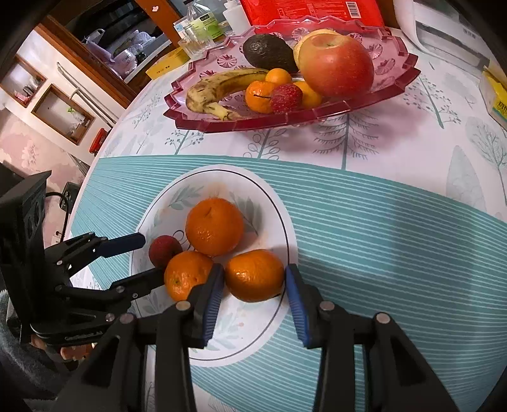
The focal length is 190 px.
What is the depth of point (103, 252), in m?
0.153
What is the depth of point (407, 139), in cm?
13.0
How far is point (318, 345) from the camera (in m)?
0.063
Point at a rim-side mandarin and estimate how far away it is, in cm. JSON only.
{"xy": [255, 275], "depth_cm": 11.0}
